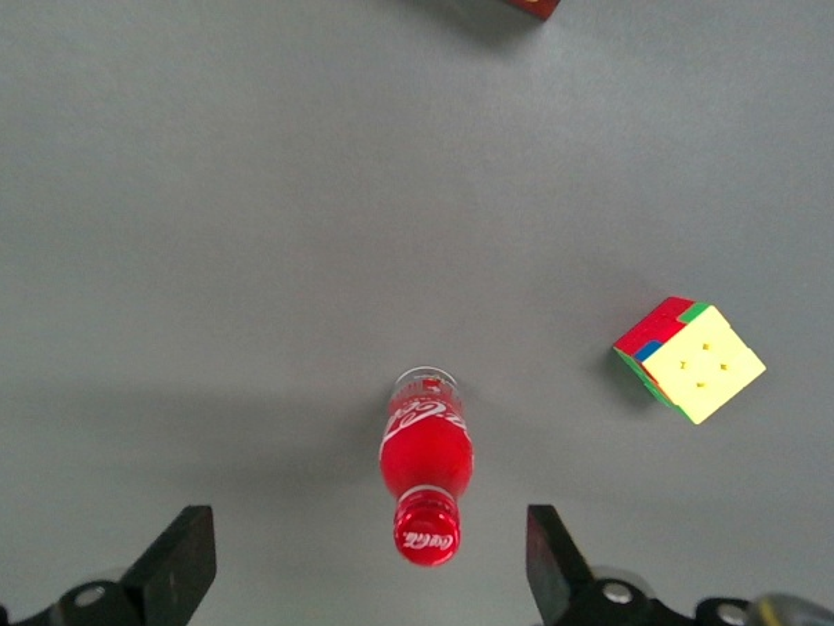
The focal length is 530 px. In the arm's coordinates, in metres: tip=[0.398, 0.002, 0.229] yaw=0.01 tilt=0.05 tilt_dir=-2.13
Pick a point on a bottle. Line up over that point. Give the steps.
Bottle: pixel (427, 445)
Where the gripper would land: (395, 349)
Gap right in the image ≈ 0.020 m
Gap up in the image ≈ -0.023 m
Image right, in the arm's axes = (cos(yaw), sin(yaw)) = (cos(0.01), sin(0.01)) = (1.000, 0.010)
Image up, in the arm's axes = (-sin(yaw), cos(yaw)) = (-0.010, 1.000)
Move = gap right × image right + gap up × image up = 0.020 × (1.000, 0.010) + (-0.023) × (-0.010, 1.000) = (0.020, -0.023) m
Target = tip + move = (0.398, 0.002) + (0.020, -0.023) = (0.418, -0.021) m
Distance to move = √(0.020² + (-0.023)²) = 0.030 m
Lined up already (within 0.02 m)? 0.030 ≥ 0.02, so no
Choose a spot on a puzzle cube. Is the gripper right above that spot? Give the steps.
Puzzle cube: pixel (691, 359)
Where the gripper would land: (395, 349)
Gap right in the image ≈ 0.191 m
Gap up in the image ≈ 0.000 m
Image right, in the arm's axes = (cos(yaw), sin(yaw)) = (cos(0.01), sin(0.01)) = (1.000, 0.010)
Image up, in the arm's axes = (-sin(yaw), cos(yaw)) = (-0.010, 1.000)
Move = gap right × image right + gap up × image up = 0.191 × (1.000, 0.010) + 0.000 × (-0.010, 1.000) = (0.191, 0.002) m
Target = tip + move = (0.398, 0.002) + (0.191, 0.002) = (0.589, 0.004) m
Distance to move = √(0.191² + 0.002²) = 0.191 m
Lined up (within 0.02 m)? 0.191 ≥ 0.02, so no
